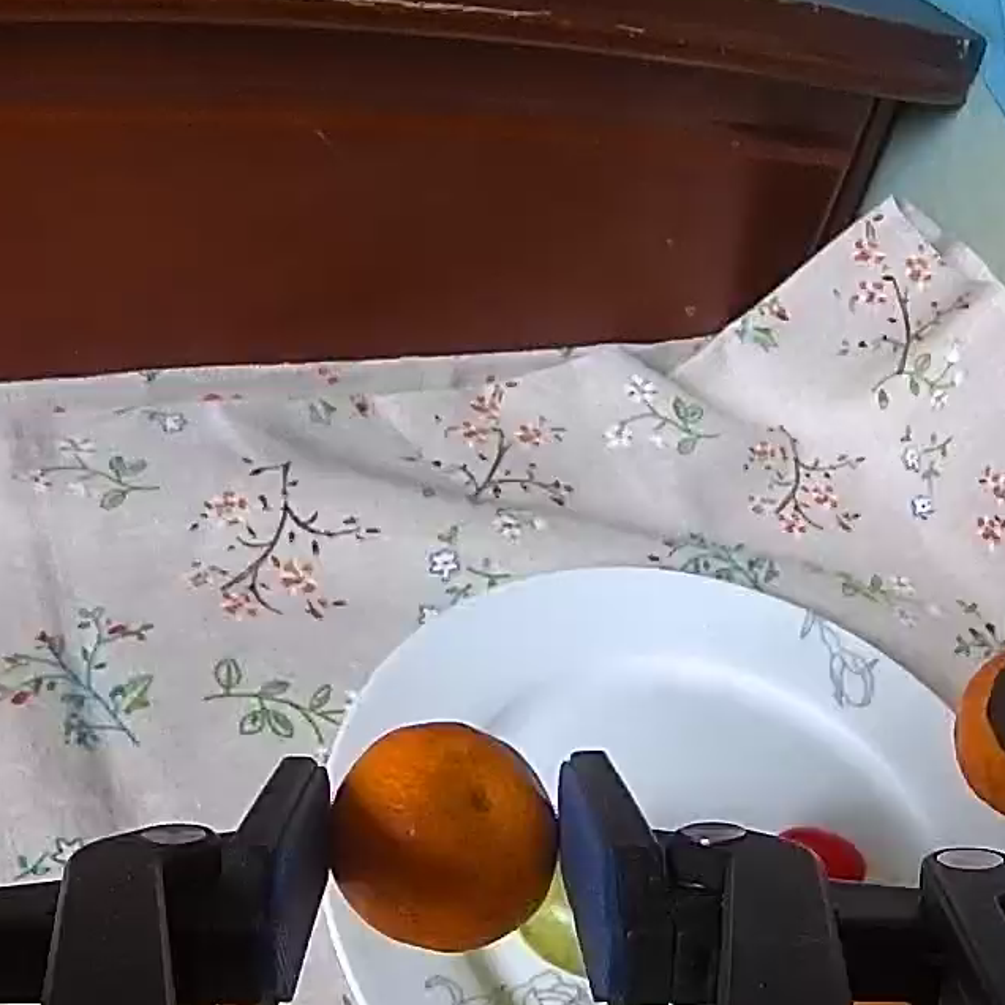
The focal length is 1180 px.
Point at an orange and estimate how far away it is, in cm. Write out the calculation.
Pixel: (436, 824)
Endpoints: (444, 722), (444, 952)
Apparent span = 952 - 722 = 230 px
Real span ~ 3.0 cm
Depth = focal length * real span / apparent span = 1180 * 3.0 / 230 = 15.4 cm
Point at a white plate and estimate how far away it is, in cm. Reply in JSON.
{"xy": [727, 702], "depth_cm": 33.6}
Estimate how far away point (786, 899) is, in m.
0.093
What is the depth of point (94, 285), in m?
0.346
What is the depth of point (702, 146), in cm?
39.3
